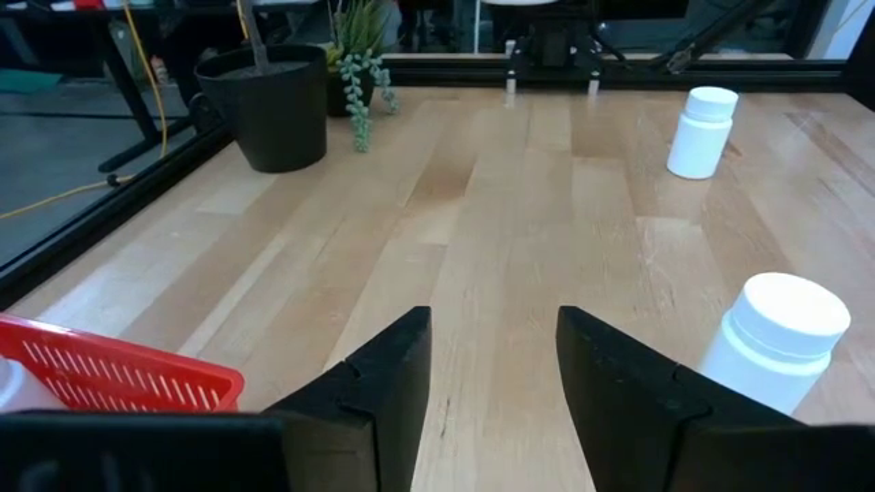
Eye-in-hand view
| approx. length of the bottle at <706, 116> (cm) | 7.4 |
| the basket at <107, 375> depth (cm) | 19.8 |
